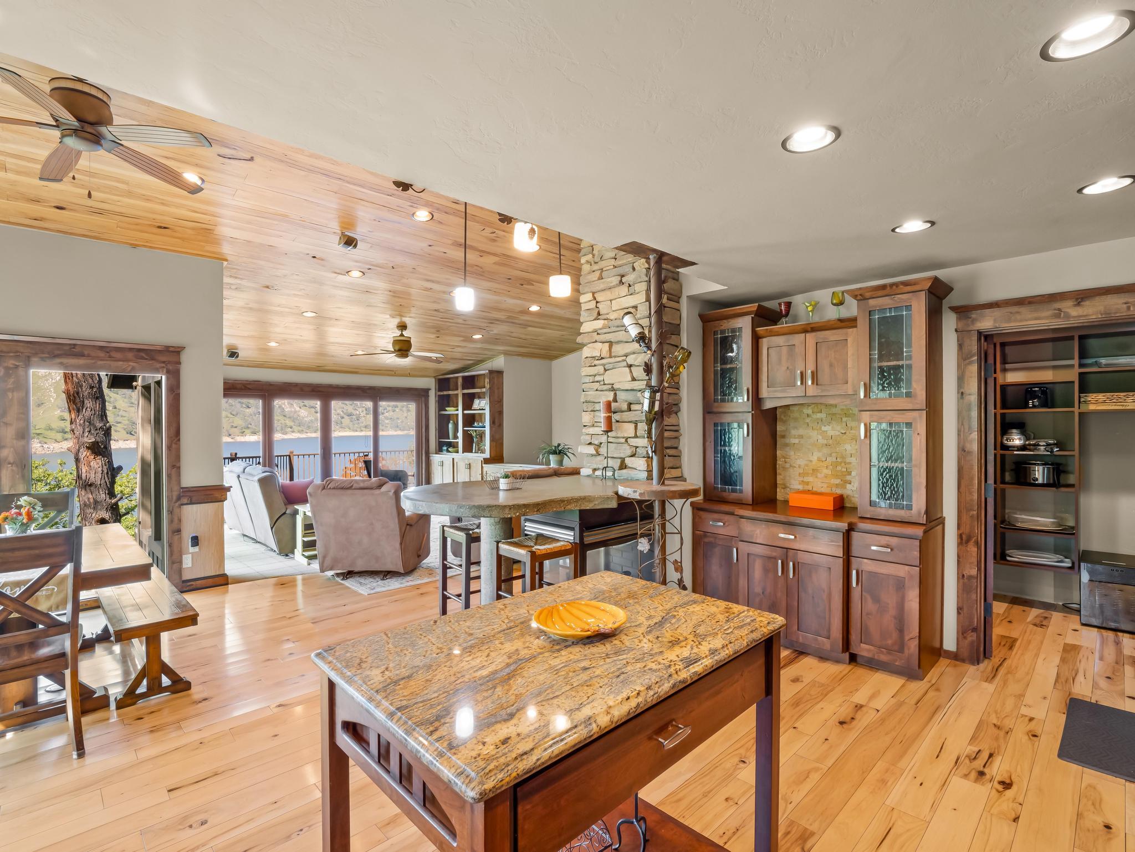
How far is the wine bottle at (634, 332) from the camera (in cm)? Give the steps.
Edge pixels: (623, 314), (649, 351)
Physical size ≈ 27.2 cm
Apparent size = √((649 - 623)² + (351 - 314)²) = 45 px
Focal length ≈ 520 px
Distance from the camera = focal length × physical size / apparent size = 520 × 27.2 / 45 = 314.3 cm
